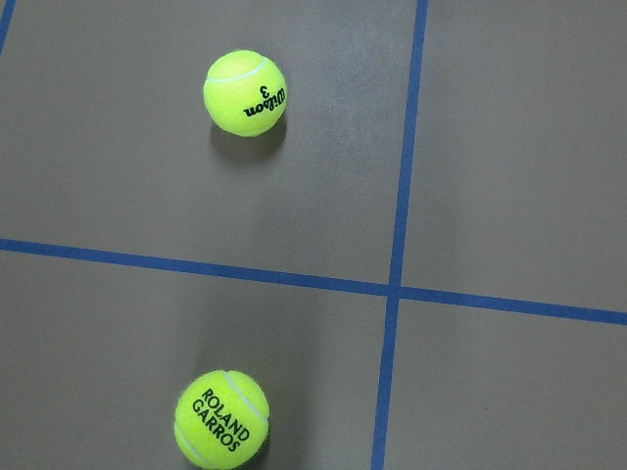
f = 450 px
Prompt: For this image, determine the depth of the Wilson tennis ball @ x=246, y=93. Tell me briefly.
Response: Looks like 35.2 centimeters.

Prompt: Estimate the distance from the camera to the spot at pixel x=441, y=58. Tell me briefly.
Response: It's 41.7 centimeters away.

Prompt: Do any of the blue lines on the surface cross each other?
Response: Yes, two of the blue lines cross each other.

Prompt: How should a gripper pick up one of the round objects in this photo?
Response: It should close around the ball's widest part with gentle, even pressure so that the ball does not roll away.

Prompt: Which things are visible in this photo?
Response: Two yellow-green tennis balls are visible on a grey surface marked with blue lines.

